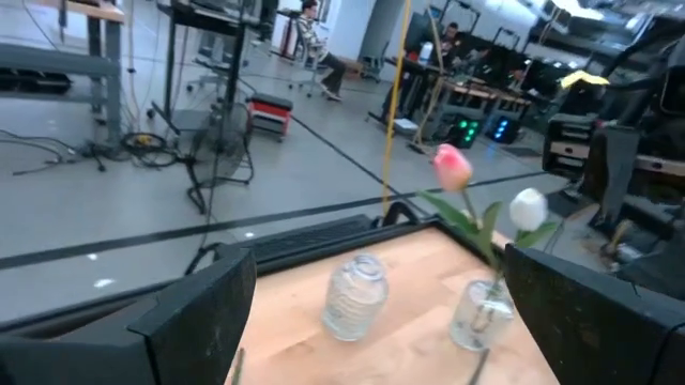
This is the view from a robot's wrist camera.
What do the fingertips have to move, sideways, up/down and forward/back, to reach the vases in millimetres? Just the number. Positive means left and up and forward.
(+1, -193, +241)
